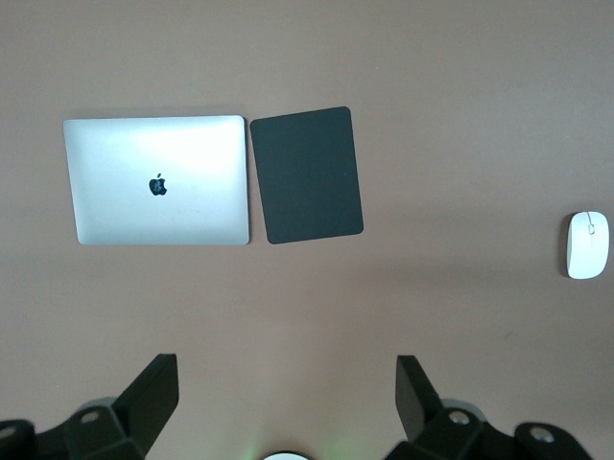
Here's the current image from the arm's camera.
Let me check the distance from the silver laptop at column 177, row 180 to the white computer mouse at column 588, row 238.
26.5 inches.
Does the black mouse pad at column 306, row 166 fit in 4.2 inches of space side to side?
No.
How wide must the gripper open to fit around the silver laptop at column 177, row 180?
8.2 inches.
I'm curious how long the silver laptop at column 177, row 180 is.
12.0 inches.
